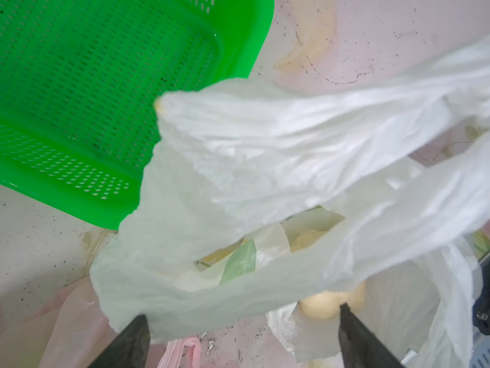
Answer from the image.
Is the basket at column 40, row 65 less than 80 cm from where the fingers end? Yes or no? Yes
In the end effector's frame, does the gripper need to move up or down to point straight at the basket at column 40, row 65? The gripper should go up.
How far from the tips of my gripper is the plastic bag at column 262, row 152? Looks like 6.8 cm.
